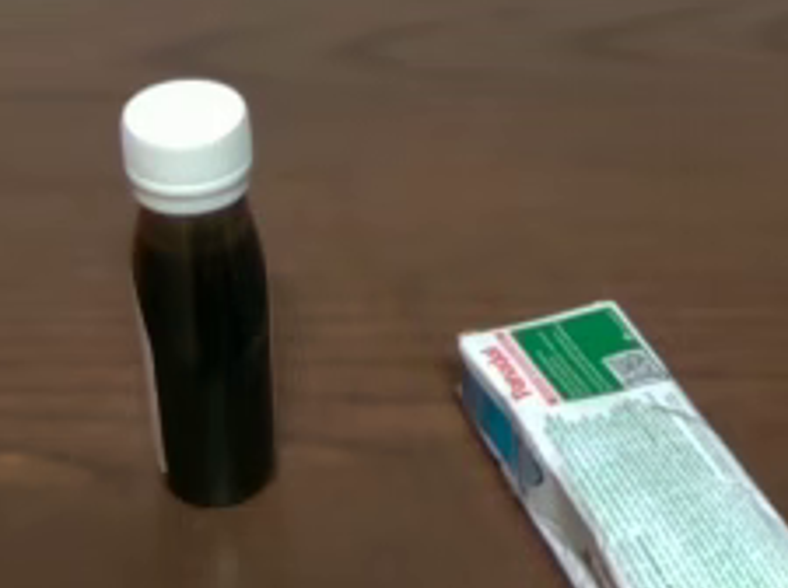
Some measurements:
Q: What gripper opening do I need for the small dark bottle? A rough figure will do.
A: about 3 cm
Q: What distance is the small dark bottle from the camera at? A rough figure will do.
A: about 26 cm
